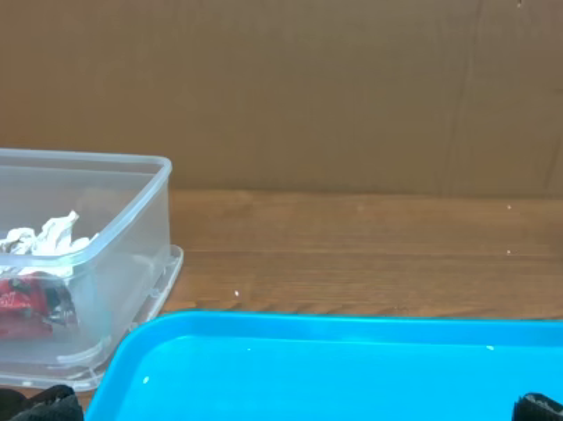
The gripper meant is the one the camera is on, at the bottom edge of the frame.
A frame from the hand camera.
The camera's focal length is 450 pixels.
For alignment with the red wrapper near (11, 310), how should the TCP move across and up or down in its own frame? left 0.192 m, down 0.096 m
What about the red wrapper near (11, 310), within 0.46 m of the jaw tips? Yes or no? yes
